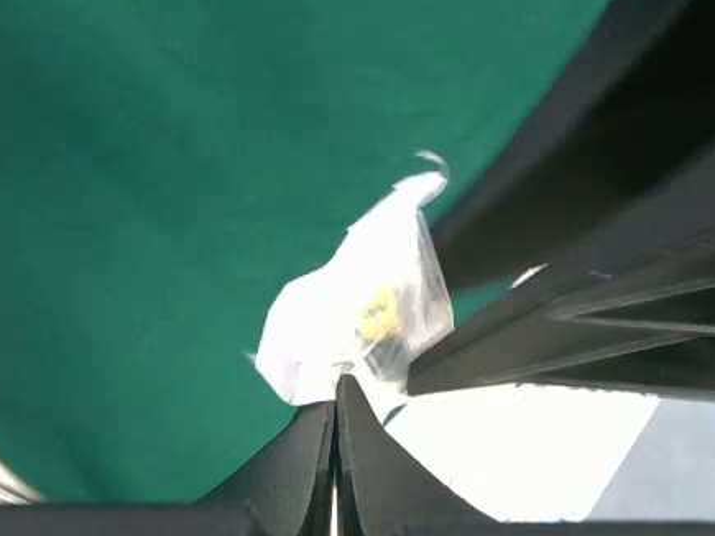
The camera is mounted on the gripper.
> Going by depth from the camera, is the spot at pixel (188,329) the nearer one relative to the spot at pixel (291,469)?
No
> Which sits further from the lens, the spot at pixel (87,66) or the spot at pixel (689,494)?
spot at pixel (689,494)
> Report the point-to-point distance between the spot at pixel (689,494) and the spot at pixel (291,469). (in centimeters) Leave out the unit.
59.4
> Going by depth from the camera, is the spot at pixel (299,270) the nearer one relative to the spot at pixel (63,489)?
No
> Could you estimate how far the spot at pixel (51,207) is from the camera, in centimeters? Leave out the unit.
28.8
